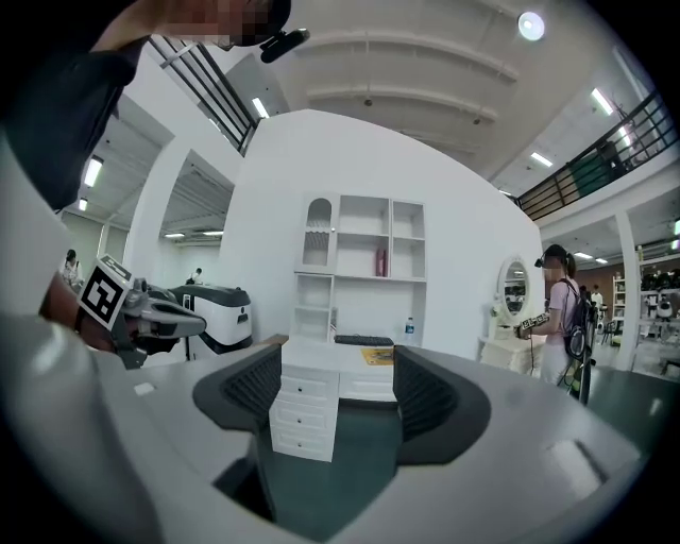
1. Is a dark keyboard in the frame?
yes
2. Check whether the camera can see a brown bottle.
no
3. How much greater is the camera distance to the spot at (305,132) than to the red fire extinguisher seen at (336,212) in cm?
not in view
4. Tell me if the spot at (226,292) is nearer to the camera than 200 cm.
yes
